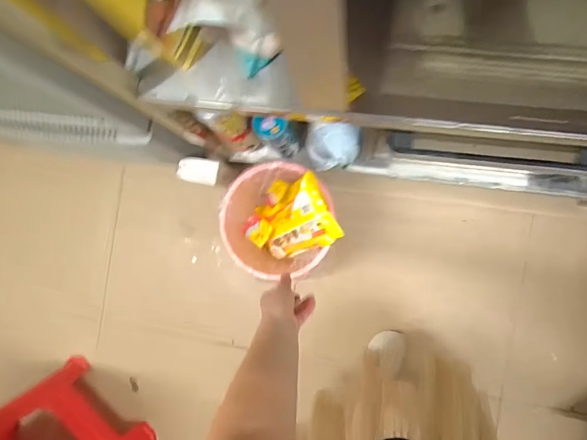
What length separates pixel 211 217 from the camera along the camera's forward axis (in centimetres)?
119.8

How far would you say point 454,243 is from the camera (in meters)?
1.274

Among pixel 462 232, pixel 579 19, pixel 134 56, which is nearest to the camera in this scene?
pixel 134 56

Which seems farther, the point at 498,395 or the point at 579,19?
the point at 498,395

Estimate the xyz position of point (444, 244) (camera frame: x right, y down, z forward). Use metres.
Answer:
(0.498, 0.081, 1.292)

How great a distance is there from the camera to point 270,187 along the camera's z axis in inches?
39.54

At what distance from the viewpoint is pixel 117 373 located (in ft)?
4.196

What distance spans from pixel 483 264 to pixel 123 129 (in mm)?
1082

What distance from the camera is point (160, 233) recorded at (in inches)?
49.67

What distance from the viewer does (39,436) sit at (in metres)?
1.297

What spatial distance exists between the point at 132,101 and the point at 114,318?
91.3cm

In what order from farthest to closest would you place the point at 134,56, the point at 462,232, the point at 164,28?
the point at 462,232
the point at 134,56
the point at 164,28

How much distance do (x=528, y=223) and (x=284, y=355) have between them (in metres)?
0.960

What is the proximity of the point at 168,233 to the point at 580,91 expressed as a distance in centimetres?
110.4

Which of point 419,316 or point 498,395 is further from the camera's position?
point 419,316

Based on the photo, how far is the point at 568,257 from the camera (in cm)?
109.3

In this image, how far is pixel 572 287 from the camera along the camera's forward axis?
1088mm

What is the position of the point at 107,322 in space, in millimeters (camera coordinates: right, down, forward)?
(-605, 333, 1282)

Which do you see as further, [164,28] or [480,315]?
[480,315]

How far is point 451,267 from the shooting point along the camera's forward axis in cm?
127.2

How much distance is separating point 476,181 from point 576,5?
1.349 feet

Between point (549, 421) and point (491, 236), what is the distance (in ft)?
1.704

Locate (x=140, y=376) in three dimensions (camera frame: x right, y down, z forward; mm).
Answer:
(-500, 509, 1283)
